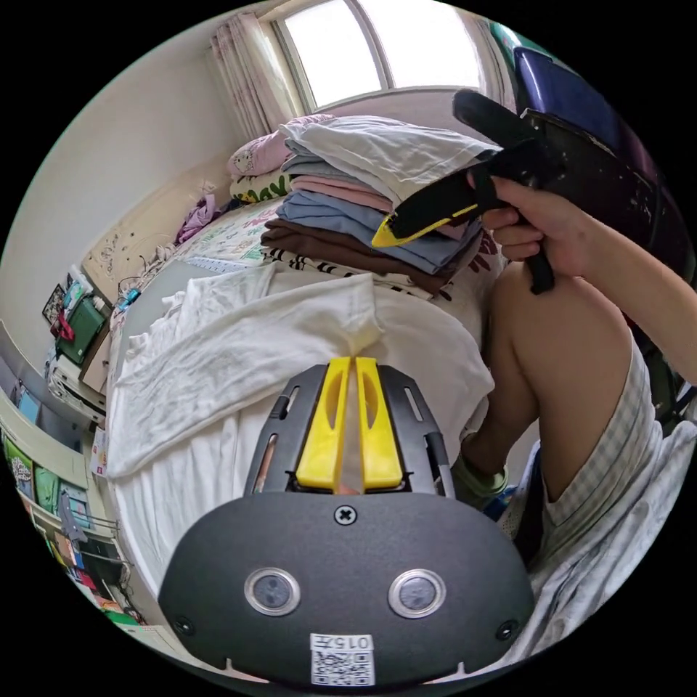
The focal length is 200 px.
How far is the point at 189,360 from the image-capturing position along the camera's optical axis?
24.1 cm

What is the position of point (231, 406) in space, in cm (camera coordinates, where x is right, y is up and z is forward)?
(-12.0, -5.1, 18.0)

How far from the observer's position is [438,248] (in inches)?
9.01

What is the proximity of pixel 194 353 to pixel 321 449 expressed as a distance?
0.283 metres

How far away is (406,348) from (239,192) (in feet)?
5.789

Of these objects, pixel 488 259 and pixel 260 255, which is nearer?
pixel 488 259

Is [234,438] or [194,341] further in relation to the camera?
[194,341]

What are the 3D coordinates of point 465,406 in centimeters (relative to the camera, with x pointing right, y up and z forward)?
(12.1, -5.4, 19.3)

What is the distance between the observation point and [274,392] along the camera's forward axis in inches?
7.13

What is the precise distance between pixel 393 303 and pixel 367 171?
19.5 cm

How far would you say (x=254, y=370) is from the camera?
0.654ft

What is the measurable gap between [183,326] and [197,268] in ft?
1.255

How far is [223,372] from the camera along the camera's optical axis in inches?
8.18

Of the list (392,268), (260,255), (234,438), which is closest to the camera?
(234,438)

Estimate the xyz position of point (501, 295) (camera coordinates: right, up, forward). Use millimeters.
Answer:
(217, 87, 241)

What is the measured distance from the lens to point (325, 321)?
0.207 metres

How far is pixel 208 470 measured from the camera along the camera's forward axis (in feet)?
0.488

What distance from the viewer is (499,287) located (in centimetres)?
24.8

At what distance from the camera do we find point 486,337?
0.915ft

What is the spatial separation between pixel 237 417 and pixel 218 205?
2119 mm

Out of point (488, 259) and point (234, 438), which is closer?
point (234, 438)

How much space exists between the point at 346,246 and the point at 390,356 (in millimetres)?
217

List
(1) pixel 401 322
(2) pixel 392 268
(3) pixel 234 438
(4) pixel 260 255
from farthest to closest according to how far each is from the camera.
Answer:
(4) pixel 260 255, (2) pixel 392 268, (1) pixel 401 322, (3) pixel 234 438
